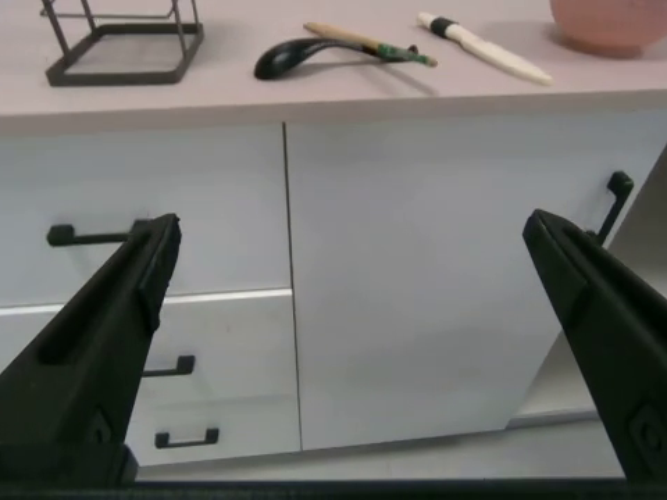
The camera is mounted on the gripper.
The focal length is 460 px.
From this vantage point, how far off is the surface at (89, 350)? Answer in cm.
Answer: 8.0
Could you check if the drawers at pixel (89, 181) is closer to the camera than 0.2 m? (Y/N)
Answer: N
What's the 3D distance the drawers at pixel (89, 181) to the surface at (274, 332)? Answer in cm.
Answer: 27.6
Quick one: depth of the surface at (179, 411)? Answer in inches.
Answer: 26.3
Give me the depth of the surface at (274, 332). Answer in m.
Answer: 0.571
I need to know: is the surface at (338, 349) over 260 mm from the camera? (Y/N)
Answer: Y
